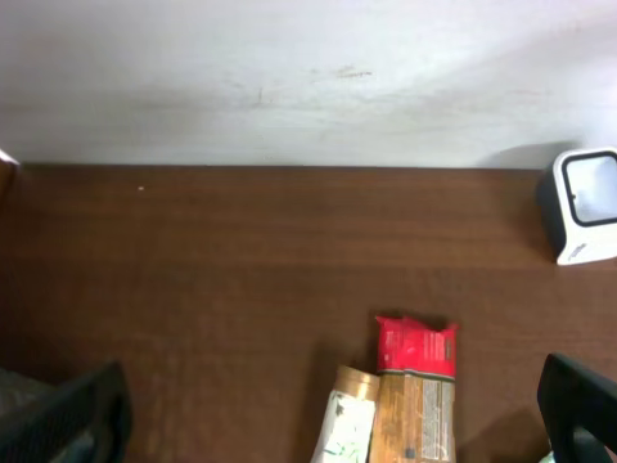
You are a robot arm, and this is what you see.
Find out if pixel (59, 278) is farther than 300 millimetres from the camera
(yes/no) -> Yes
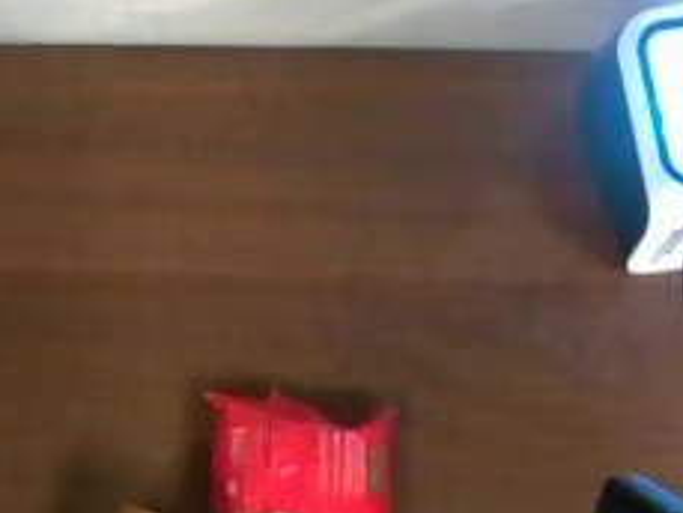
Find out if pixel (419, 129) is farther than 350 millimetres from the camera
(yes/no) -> Yes
